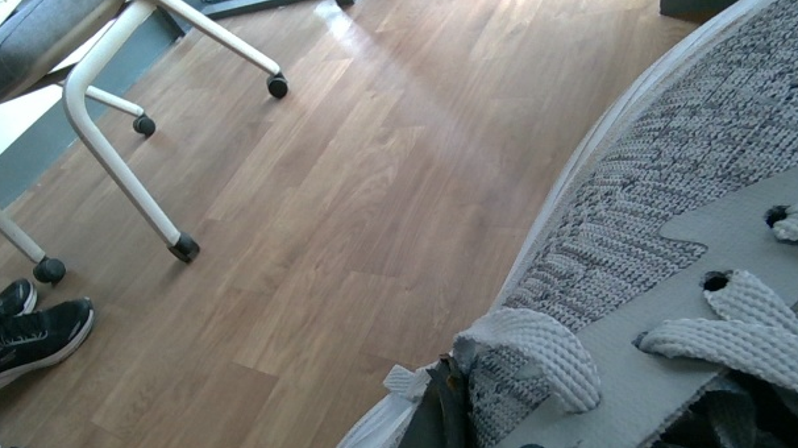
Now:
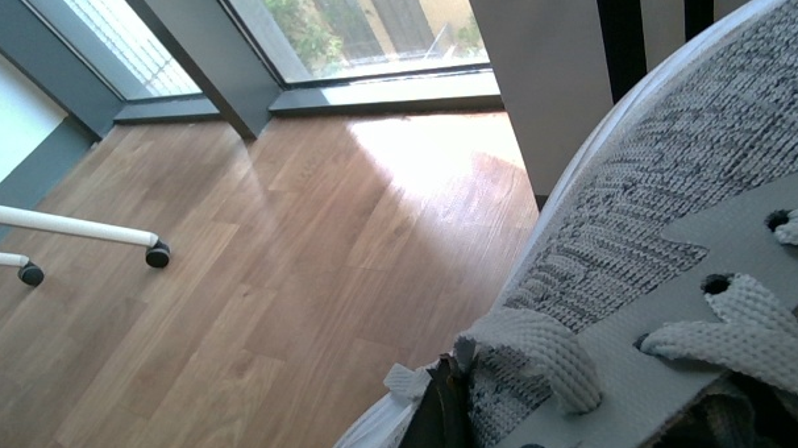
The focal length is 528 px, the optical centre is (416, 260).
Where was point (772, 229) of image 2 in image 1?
on the gripper
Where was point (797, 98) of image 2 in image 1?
on the gripper
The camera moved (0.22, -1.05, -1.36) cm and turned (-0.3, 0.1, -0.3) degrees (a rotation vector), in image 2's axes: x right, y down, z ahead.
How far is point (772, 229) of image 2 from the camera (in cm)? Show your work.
In image 1: it moves with the camera, so can't triangulate
Depth by eye ≈ 7.7 cm
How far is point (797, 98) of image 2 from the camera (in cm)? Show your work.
In image 1: it moves with the camera, so can't triangulate
Depth by eye ≈ 8.9 cm
